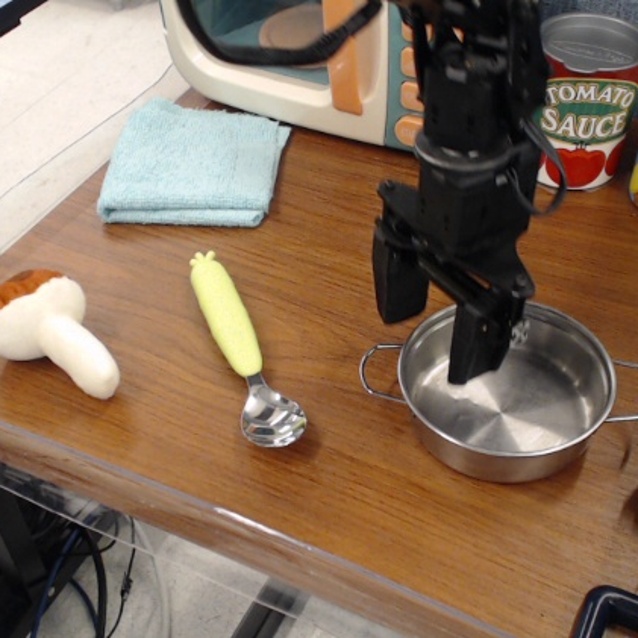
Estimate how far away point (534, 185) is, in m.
0.406
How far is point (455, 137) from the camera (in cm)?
37.4
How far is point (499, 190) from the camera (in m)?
0.394
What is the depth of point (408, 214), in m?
0.425
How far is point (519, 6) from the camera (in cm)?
33.0
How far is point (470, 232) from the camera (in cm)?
39.9
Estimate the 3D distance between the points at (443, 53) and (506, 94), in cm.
3.1
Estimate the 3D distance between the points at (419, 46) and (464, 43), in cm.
2.7
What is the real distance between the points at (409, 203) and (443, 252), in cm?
3.9
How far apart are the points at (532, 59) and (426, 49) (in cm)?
4.2
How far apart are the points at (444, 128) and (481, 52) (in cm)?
3.3
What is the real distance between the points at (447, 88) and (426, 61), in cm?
1.8
